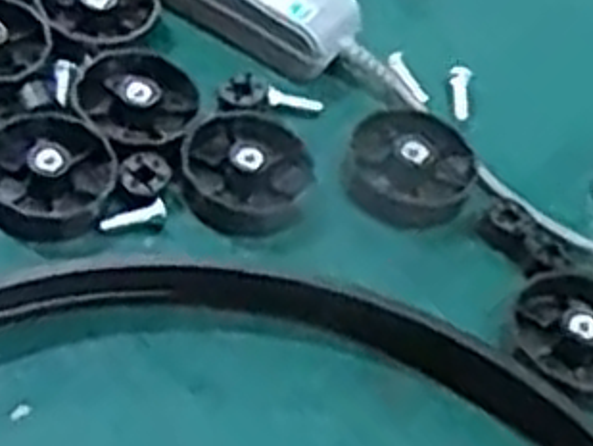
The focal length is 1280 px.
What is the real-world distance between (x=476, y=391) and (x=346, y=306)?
6.9 centimetres

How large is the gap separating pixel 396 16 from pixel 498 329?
216 mm

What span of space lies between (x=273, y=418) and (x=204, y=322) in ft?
0.182

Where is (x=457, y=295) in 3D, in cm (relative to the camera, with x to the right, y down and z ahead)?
(7.7, 3.5, 64.0)

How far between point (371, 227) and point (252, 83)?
0.339 feet

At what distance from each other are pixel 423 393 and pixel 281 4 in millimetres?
233

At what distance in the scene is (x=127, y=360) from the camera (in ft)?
1.885

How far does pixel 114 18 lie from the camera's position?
700 millimetres

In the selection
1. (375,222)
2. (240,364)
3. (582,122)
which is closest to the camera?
(240,364)

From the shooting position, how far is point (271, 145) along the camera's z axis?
26.25 inches

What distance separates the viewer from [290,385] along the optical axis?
58.1cm

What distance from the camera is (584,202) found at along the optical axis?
69.6cm

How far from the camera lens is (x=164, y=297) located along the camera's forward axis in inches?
23.40

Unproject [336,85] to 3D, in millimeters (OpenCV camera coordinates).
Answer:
(22, -75, 714)

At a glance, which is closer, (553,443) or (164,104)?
(553,443)

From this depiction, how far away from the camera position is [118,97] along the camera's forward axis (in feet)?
2.175

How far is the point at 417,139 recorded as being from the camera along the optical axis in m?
0.684

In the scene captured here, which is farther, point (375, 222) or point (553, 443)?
point (375, 222)

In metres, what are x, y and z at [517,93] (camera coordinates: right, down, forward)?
(0.122, -0.072, 0.739)

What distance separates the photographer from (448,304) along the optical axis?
25.00 inches

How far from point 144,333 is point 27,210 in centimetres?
8.8

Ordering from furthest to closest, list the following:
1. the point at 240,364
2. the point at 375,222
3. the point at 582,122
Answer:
1. the point at 582,122
2. the point at 375,222
3. the point at 240,364

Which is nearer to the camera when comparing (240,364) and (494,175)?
(240,364)
